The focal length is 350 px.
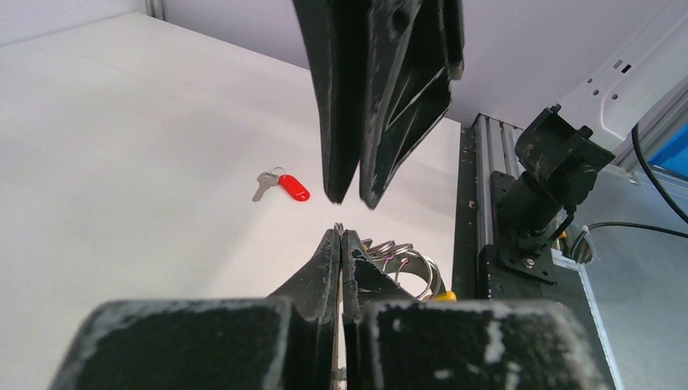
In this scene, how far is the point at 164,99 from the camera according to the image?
508 mm

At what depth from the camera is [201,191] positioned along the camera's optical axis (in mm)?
392

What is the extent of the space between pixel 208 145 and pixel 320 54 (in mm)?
338

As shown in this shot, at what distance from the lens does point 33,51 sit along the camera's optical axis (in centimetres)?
52.0

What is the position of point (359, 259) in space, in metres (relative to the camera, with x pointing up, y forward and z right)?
(-0.019, 0.108, 0.004)

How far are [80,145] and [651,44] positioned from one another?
1.969 feet

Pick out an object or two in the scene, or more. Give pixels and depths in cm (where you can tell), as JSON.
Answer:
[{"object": "ring", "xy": [410, 263]}, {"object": "table", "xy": [290, 187], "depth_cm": 42.3}]

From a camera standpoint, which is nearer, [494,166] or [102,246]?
[102,246]

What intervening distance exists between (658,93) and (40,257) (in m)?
0.574

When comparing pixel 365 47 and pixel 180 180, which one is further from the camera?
pixel 180 180

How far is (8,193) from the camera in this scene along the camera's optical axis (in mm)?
332

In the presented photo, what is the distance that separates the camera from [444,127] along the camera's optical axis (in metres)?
0.649

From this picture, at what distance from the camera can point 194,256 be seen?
32.8 cm

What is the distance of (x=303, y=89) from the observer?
24.84 inches

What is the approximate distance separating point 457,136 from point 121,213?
0.530 meters

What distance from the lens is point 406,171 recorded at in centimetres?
51.5

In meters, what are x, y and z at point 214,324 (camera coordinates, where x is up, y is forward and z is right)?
(-0.012, 0.032, -0.012)

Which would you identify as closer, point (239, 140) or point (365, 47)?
point (365, 47)
